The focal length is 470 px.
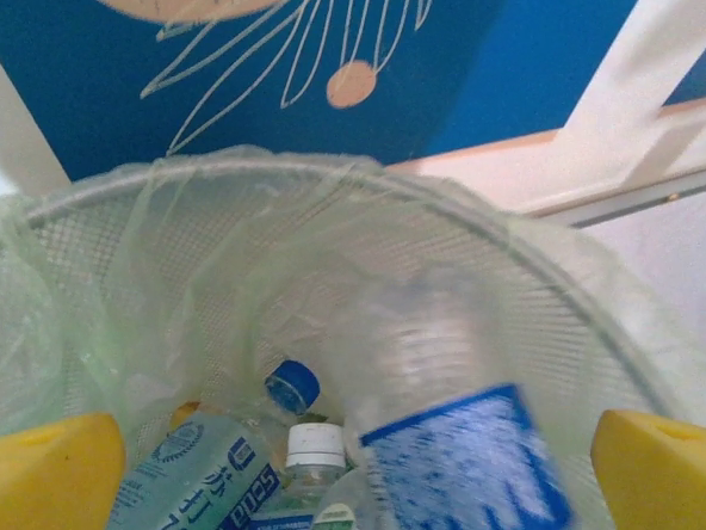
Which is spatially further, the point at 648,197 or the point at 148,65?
the point at 648,197

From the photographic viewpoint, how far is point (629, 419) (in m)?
0.08

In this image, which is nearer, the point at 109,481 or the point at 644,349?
the point at 109,481

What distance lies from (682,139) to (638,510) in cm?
61.1

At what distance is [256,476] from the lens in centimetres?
23.7

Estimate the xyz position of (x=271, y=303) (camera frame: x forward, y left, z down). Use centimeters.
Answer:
(23.3, 4.1, 1.9)

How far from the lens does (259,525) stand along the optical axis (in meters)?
0.22

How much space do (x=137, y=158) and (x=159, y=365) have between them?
13.8 centimetres

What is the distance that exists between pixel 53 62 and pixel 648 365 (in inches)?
11.34

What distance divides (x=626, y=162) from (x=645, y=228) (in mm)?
82

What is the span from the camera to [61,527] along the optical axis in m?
0.08

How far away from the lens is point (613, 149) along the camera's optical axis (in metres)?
0.51

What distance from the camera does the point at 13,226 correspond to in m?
0.15

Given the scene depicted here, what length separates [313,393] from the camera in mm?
292

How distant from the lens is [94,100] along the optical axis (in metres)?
0.25

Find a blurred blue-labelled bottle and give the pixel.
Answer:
(451,437)

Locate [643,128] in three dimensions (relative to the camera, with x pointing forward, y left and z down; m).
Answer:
(0.500, -0.312, -0.146)
